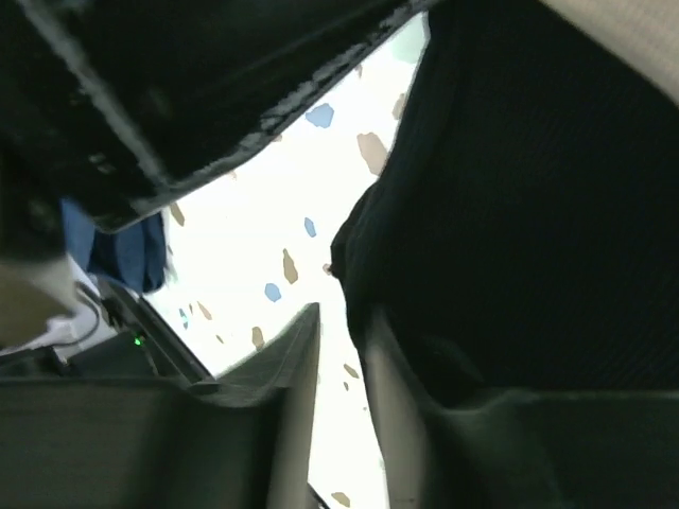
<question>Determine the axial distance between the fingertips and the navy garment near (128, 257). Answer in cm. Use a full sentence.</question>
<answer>Moving straight along its axis, the tool tip reaches the level of the navy garment near (128, 257) after 10.1 cm.</answer>
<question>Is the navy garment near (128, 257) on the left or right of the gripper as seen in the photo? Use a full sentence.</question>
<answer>To center on the navy garment near (128, 257), the arm must translate left.</answer>
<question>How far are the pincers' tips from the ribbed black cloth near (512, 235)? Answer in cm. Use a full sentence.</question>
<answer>From the end effector fingertips to the ribbed black cloth near (512, 235) it is 6.4 cm.</answer>
